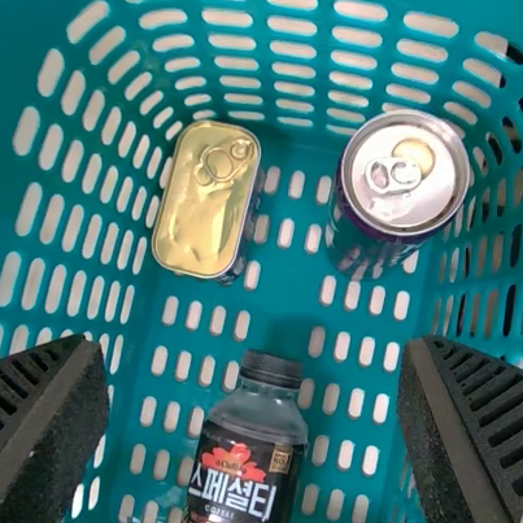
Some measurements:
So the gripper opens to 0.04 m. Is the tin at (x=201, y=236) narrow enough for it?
No
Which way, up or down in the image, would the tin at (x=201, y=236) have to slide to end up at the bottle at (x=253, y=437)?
Down
